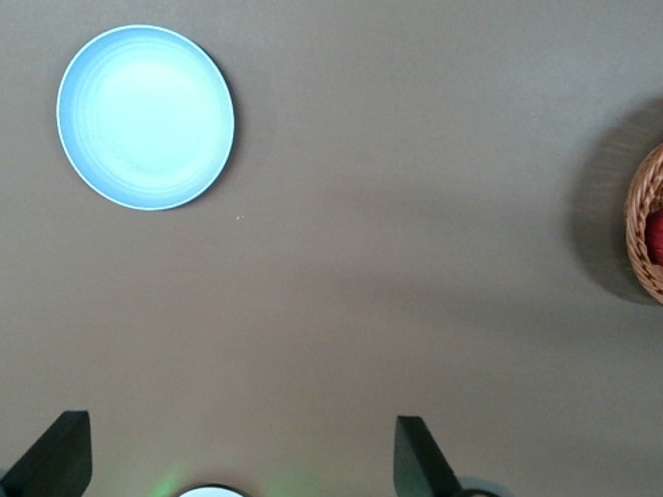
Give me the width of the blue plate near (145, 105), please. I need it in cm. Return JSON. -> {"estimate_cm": 19.7}
